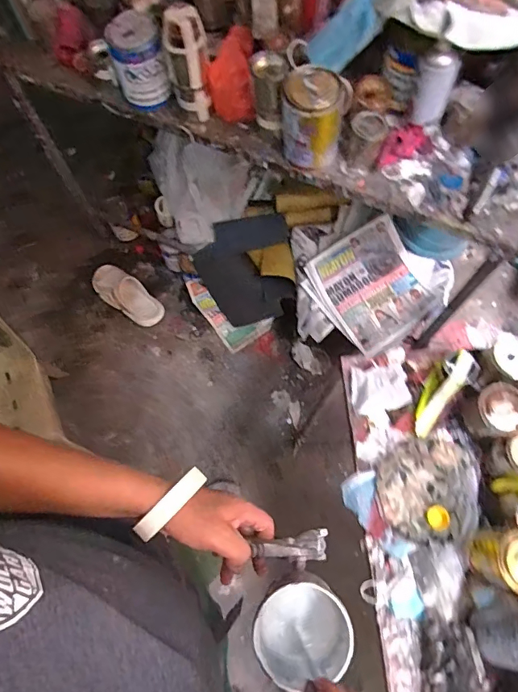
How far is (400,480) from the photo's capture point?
70.8 cm

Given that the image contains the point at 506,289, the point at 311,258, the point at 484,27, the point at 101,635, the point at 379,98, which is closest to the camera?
the point at 101,635

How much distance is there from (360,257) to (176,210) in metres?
0.643

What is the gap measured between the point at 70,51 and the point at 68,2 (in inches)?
5.77

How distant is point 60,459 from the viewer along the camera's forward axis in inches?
16.40

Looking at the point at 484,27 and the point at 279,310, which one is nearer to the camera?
the point at 484,27

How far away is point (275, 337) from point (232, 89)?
81.7 cm

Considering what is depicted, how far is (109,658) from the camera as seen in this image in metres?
0.287

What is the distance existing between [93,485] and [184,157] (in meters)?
1.216

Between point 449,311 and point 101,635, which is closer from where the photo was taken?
point 101,635

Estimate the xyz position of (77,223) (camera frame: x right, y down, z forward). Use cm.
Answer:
(-66.4, -44.5, 168.4)

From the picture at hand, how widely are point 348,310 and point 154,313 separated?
26.76 inches

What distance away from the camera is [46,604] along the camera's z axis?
0.267m

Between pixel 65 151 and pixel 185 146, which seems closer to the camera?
pixel 185 146

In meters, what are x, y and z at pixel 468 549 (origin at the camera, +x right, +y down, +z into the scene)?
(0.305, 0.298, 0.651)

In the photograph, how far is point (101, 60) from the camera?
969 millimetres

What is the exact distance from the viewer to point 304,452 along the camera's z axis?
1.425m

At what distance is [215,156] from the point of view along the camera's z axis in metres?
1.405

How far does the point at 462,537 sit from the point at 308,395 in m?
0.854

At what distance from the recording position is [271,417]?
148.9 centimetres

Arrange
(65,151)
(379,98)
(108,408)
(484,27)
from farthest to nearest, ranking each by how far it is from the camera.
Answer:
(65,151), (108,408), (379,98), (484,27)

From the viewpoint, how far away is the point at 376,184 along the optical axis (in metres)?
0.887

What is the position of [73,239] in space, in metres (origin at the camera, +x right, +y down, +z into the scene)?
(-0.694, -0.392, 1.718)
